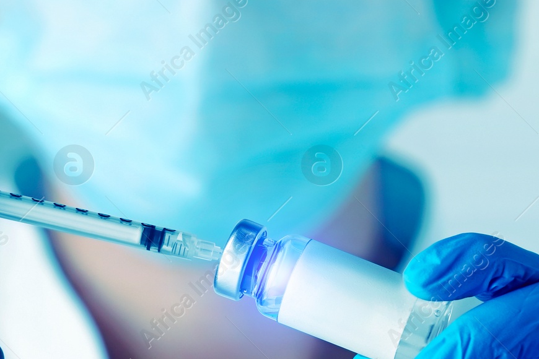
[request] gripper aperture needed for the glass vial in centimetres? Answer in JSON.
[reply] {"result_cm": 2.1}
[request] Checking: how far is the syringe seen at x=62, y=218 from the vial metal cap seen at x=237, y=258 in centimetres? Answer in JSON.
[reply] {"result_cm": 5.1}
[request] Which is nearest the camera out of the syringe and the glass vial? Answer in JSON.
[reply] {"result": "glass vial"}
